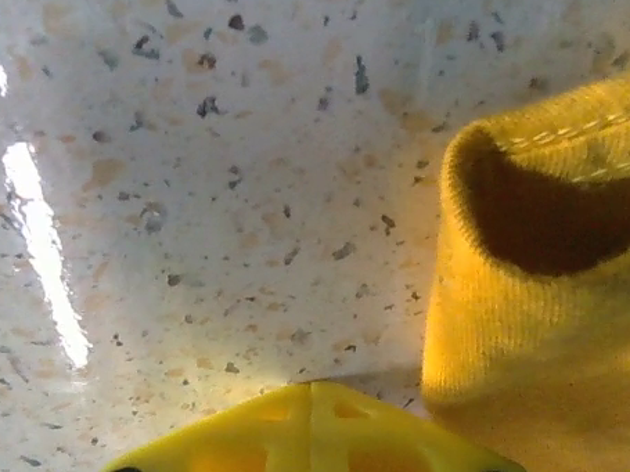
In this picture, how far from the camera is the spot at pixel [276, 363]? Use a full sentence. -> From the look of it, the spot at pixel [276, 363] is 8.8 centimetres from the camera.
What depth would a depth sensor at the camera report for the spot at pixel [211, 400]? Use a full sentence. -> From the look of it, the spot at pixel [211, 400] is 9.1 centimetres from the camera.
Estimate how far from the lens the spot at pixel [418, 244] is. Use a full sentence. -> The camera sees the spot at pixel [418, 244] at a depth of 7.8 centimetres.
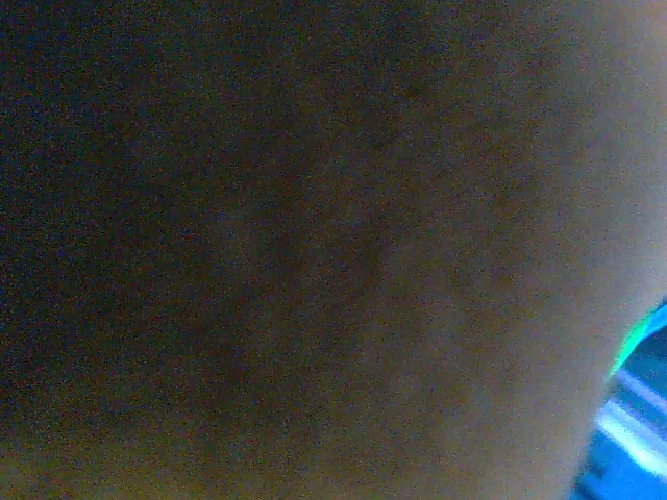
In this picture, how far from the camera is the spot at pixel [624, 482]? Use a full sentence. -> From the look of it, the spot at pixel [624, 482] is 60.2 centimetres from the camera.
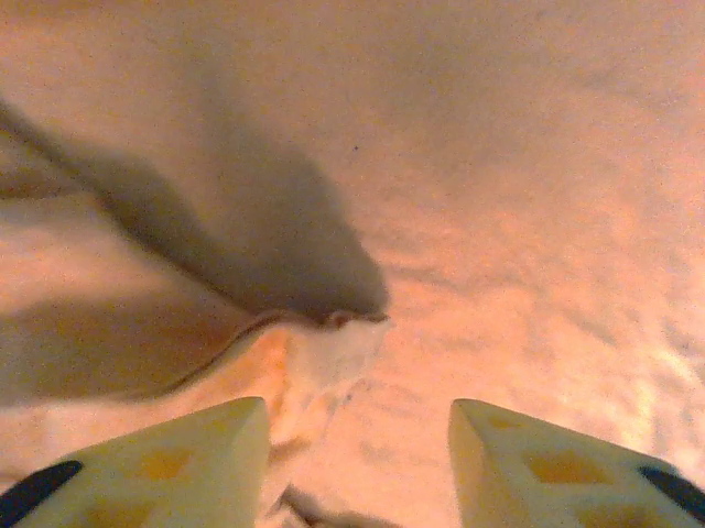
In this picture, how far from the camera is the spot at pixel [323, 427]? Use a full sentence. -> From the look of it, the spot at pixel [323, 427] is 15.5 centimetres from the camera.
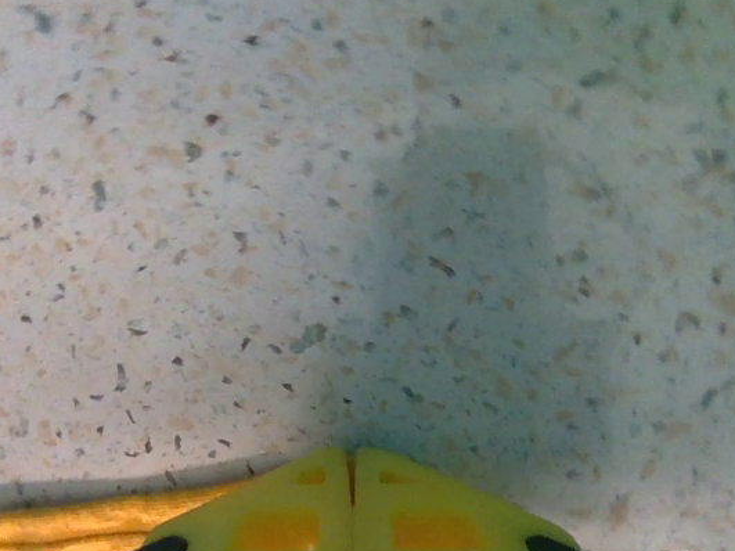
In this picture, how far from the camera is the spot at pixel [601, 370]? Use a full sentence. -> From the look of it, the spot at pixel [601, 370] is 8.8 centimetres from the camera.
